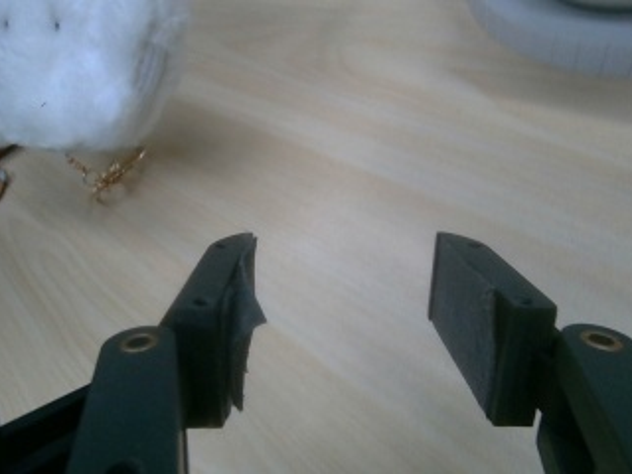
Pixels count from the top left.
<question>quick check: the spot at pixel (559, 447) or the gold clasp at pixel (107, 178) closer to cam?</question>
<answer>The spot at pixel (559, 447).</answer>
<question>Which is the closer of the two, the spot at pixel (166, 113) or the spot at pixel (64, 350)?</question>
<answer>The spot at pixel (64, 350).</answer>
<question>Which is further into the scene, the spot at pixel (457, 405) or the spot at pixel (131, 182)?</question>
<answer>The spot at pixel (131, 182).</answer>
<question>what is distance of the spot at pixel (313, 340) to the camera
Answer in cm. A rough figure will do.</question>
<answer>16 cm.</answer>
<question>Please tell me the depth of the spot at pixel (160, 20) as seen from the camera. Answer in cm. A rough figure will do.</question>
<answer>17 cm.</answer>
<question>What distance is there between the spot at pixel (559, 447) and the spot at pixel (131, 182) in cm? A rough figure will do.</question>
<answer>24 cm.</answer>
